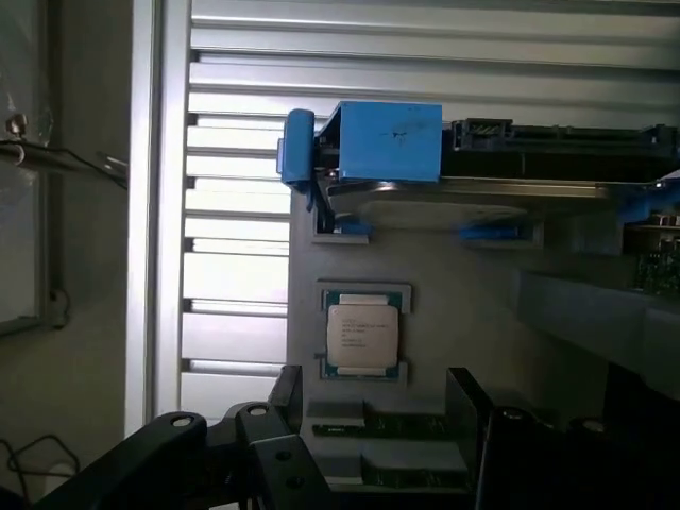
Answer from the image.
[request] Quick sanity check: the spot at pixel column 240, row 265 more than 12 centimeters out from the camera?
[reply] yes
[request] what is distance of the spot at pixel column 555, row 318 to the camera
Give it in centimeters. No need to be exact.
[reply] 21 centimeters
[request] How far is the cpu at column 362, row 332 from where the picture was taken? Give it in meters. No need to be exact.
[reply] 0.25 meters
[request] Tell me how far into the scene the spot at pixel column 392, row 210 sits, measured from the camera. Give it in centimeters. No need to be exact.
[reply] 17 centimeters
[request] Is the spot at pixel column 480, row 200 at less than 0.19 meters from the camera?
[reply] yes
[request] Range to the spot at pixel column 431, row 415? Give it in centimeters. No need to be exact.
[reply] 26 centimeters
